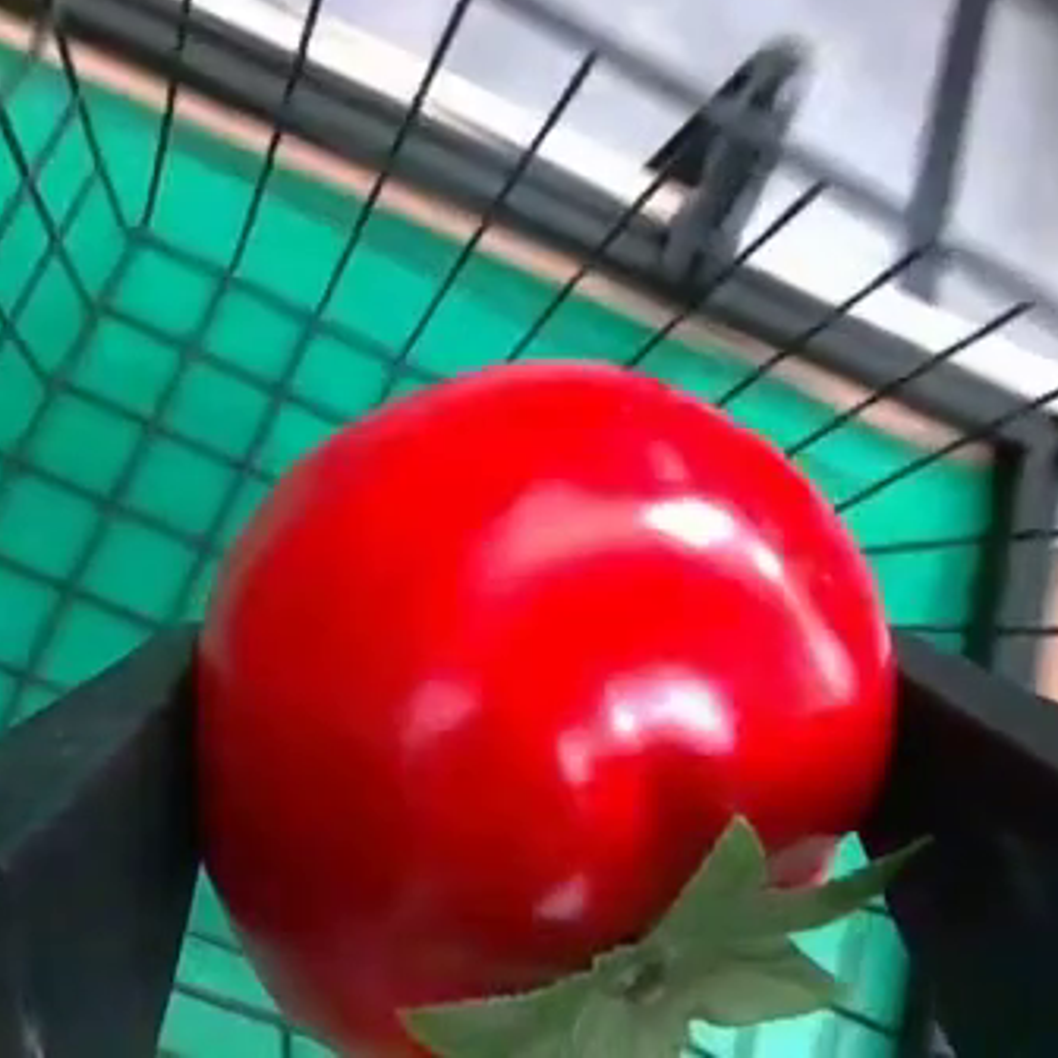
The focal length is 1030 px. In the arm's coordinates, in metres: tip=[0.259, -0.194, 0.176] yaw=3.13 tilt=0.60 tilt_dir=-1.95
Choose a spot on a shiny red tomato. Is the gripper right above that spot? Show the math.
Shiny red tomato: pixel (546, 697)
Spot straight below the gripper: (548, 667)
Gap right in the picture ≈ -0.011 m
Gap up in the picture ≈ -0.003 m
Picture right, in the arm's axes = (cos(yaw), sin(yaw)) = (cos(3.13), sin(3.13)) = (-1.000, 0.012)
Picture up, in the arm's axes = (-sin(yaw), cos(yaw)) = (-0.012, -1.000)
Move = gap right × picture right + gap up × picture up = -0.011 × (-1.000, 0.012) + (-0.003) × (-0.012, -1.000) = (0.011, 0.003) m
New position = tip + move = (0.259, -0.194) + (0.011, 0.003) = (0.270, -0.191) m
Length of the move = √(0.011² + 0.003²) = 0.011 m
Lined up (within 0.02 m)? 0.011 < 0.02, so yes
